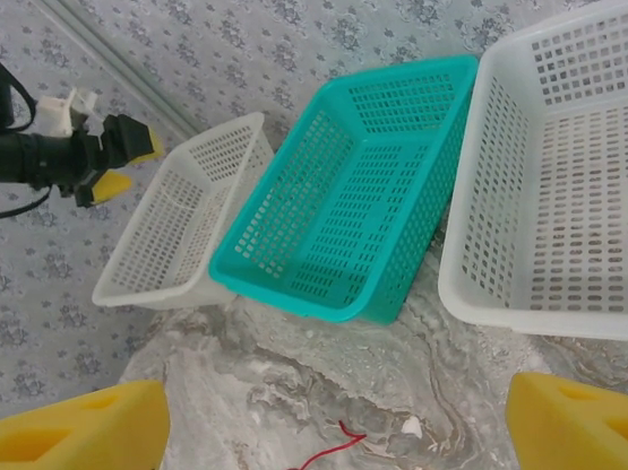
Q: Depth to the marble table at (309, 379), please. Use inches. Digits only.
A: 20.1
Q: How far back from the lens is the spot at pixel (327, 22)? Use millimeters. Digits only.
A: 582
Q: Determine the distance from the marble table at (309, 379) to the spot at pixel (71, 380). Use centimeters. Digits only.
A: 46.1
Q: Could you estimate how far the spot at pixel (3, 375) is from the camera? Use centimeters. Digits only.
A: 67.1
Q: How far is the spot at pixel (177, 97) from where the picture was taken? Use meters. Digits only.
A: 0.852
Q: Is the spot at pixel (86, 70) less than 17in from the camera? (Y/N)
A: N
